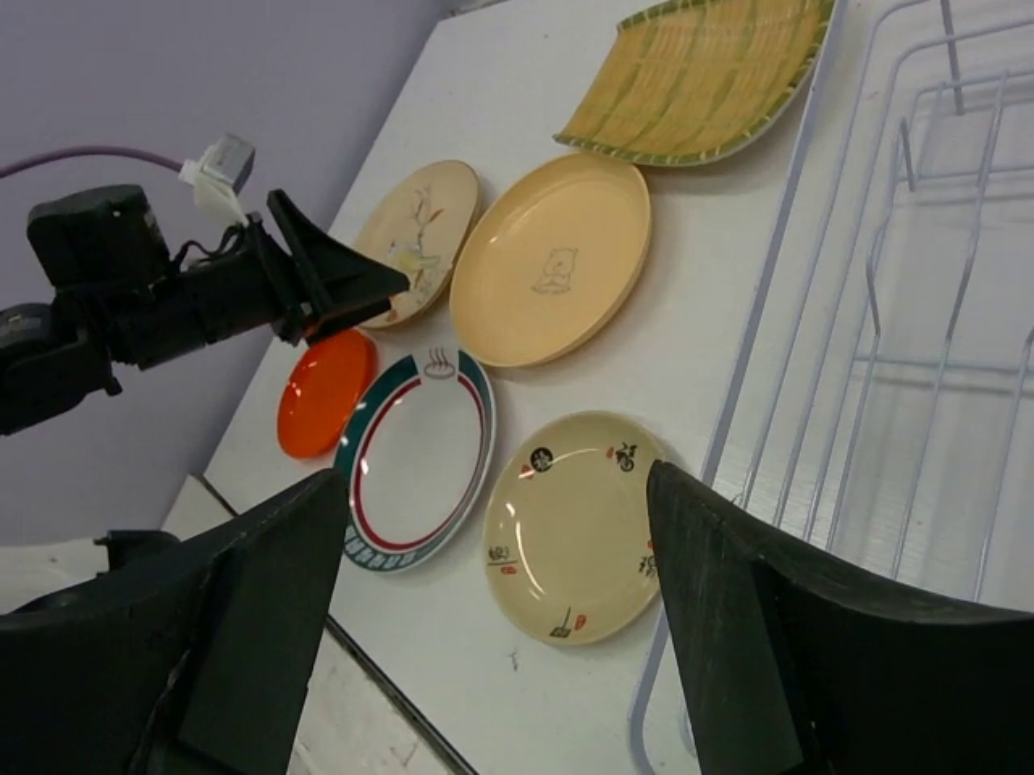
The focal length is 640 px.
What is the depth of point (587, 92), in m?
0.60
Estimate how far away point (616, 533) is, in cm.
40.4
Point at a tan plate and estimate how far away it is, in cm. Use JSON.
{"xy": [569, 549], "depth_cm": 42.1}
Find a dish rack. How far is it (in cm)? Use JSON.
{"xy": [874, 431], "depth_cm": 33.2}
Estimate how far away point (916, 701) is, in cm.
5.2
